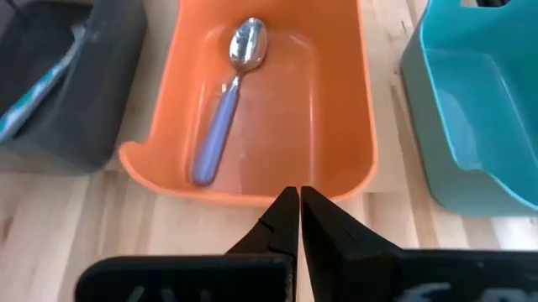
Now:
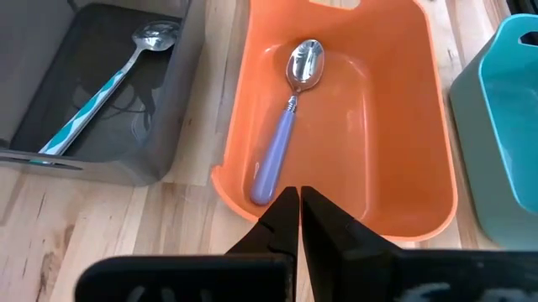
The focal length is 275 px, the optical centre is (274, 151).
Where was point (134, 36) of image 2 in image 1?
[73, 30]
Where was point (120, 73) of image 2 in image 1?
[59, 65]
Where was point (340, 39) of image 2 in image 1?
[282, 17]
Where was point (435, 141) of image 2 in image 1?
[360, 105]
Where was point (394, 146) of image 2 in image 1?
[334, 117]
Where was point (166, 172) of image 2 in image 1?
[107, 160]
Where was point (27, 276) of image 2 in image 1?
out of view
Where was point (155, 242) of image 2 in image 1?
[95, 230]
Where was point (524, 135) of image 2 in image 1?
[479, 100]
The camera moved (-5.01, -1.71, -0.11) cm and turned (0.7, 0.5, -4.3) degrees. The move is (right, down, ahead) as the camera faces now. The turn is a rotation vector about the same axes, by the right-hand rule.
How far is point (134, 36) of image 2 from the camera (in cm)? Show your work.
Same point in image 1: (73, 30)
Lens distortion: small
Without the rotation = (73, 30) rotated by (-0.7, -0.5, 4.3) degrees = (80, 18)
Disparity in x = 80 - 134 = -54 px
Pixels from centre = 80 - 274 = -194 px
Depth = (focal length * move right - pixels from centre * move ahead) / disparity = (275 * (-5.01) - (-194) * (-0.11)) / (-54) = (-1377.75 - 21.34) / (-54) = -1399.09 / (-54) = 25.9 cm
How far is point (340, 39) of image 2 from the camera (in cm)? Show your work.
Same point in image 1: (282, 17)
Lens distortion: small
Without the rotation = (282, 17) rotated by (-0.7, -0.5, 4.3) degrees = (289, 22)
Disparity in x = 289 - 340 = -51 px
Pixels from centre = 289 - 274 = 15 px
Depth = (focal length * move right - pixels from centre * move ahead) / disparity = (275 * (-5.01) - 15 * (-0.11)) / (-51) = (-1377.75 - (-1.65)) / (-51) = -1376.1 / (-51) = 27.0 cm
